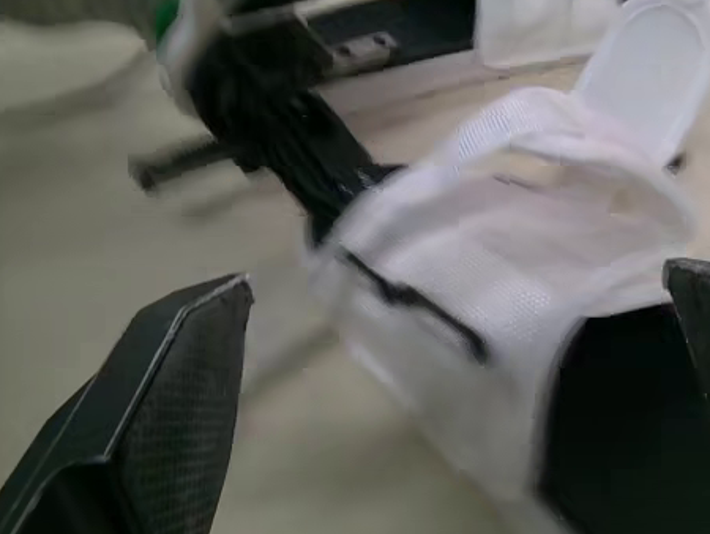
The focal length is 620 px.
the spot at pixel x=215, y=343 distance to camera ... 8.8 cm
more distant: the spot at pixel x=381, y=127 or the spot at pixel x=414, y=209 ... the spot at pixel x=381, y=127
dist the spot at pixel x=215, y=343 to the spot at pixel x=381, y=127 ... 24.3 cm
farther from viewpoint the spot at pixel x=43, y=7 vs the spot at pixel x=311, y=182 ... the spot at pixel x=43, y=7
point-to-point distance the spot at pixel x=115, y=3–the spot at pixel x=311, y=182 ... 12.8 cm
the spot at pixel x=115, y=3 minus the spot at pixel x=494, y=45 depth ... -6.2 cm
